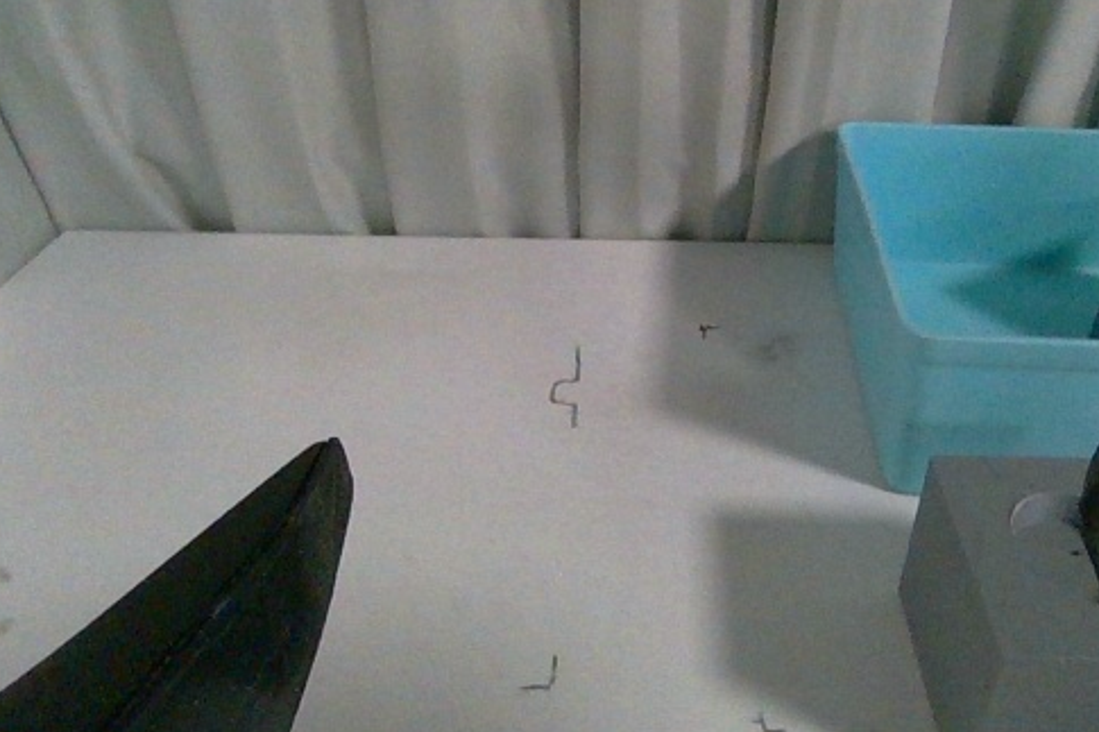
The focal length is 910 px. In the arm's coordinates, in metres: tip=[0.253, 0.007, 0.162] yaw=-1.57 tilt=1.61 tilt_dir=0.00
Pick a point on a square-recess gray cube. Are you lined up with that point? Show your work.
Square-recess gray cube: at (1002, 683)
Going straight down, the gripper lands: below the image
Gap right in the image ≈ 0.119 m
Gap up in the image ≈ 0.111 m
Image right, in the arm's axes = (cos(yaw), sin(yaw)) = (cos(-1.57), sin(-1.57)) = (0.001, -1.000)
Image up, in the arm's axes = (-sin(yaw), cos(yaw)) = (1.000, 0.001)
Move = gap right * image right + gap up * image up = 0.119 * (0.001, -1.000) + 0.111 * (1.000, 0.001) = (0.111, -0.119) m
New position = tip + move = (0.253, 0.007) + (0.111, -0.119) = (0.364, -0.112) m
Length of the move = sqrt(0.111^2 + (-0.119)^2) = 0.163 m
Lined up (within 0.02 m)? 0.163 >= 0.02, so no
